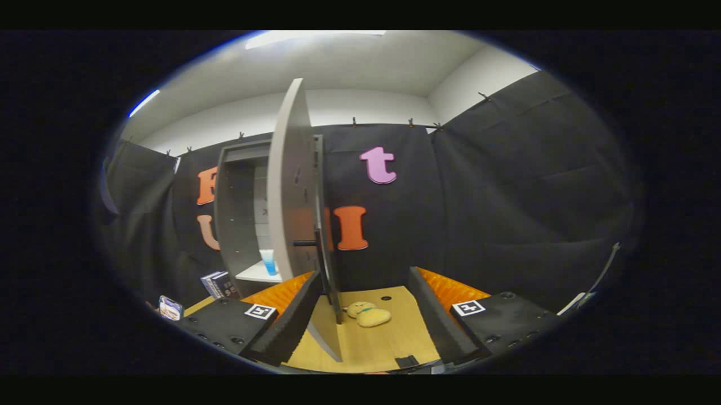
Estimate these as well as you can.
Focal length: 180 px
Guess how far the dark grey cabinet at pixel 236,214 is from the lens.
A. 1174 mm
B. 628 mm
B
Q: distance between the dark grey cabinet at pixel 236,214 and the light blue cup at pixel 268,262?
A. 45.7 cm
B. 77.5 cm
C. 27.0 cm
C
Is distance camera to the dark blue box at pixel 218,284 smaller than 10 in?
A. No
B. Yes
A
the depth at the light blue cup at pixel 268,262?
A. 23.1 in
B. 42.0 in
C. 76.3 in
A
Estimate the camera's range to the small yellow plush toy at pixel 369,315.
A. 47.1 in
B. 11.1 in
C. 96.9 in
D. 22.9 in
D
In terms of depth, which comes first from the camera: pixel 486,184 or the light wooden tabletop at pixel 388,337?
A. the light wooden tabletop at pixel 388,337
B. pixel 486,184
A
